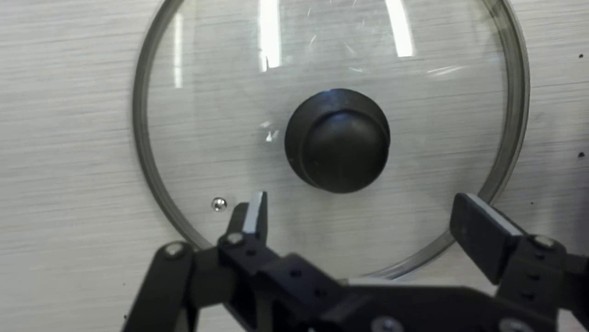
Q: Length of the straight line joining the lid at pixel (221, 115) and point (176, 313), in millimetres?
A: 155 millimetres
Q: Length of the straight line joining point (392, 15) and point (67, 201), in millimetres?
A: 249 millimetres
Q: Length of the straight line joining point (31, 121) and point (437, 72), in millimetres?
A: 262 millimetres
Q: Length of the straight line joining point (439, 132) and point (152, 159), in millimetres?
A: 194 millimetres
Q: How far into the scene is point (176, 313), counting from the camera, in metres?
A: 0.083 metres
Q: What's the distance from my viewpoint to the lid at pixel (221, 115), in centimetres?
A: 22.0 centimetres
